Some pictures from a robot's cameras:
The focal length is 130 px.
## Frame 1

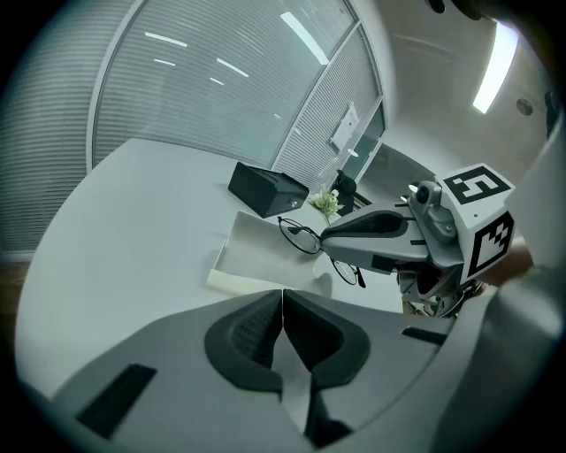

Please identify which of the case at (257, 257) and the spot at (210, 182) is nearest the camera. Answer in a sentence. Between the case at (257, 257) and the spot at (210, 182), the one closer to the camera is the case at (257, 257).
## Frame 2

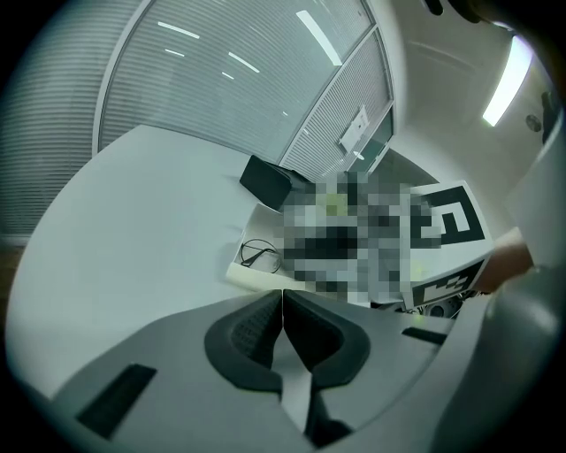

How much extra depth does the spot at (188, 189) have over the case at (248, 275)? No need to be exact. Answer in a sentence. Relative to the case at (248, 275), the spot at (188, 189) is further back by 8 cm.
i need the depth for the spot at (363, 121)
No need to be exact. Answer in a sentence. The spot at (363, 121) appears at a camera distance of 114 cm.
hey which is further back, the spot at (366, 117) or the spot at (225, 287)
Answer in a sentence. Seen from the camera, of the spot at (366, 117) and the spot at (225, 287) the further one is the spot at (366, 117).
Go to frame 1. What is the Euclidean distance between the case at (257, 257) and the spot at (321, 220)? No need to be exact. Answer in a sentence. The distance of the case at (257, 257) from the spot at (321, 220) is about 38 cm.
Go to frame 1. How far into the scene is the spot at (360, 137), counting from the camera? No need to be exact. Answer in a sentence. The estimated depth of the spot at (360, 137) from the camera is 152 cm.
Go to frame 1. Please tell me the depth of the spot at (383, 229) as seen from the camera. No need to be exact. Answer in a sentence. The camera depth at the spot at (383, 229) is 14 cm.
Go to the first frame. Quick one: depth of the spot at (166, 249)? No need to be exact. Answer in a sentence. The camera is separated from the spot at (166, 249) by 13 cm.
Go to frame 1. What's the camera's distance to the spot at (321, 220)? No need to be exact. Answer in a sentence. The estimated depth of the spot at (321, 220) from the camera is 52 cm.
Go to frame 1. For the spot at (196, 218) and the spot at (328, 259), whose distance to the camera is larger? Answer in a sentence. Of the spot at (196, 218) and the spot at (328, 259), the camera is farther from the spot at (328, 259).
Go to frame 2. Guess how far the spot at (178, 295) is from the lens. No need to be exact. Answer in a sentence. Seen from the camera, the spot at (178, 295) lies at a depth of 9 cm.
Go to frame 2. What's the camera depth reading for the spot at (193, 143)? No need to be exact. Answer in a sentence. The spot at (193, 143) appears at a camera distance of 42 cm.
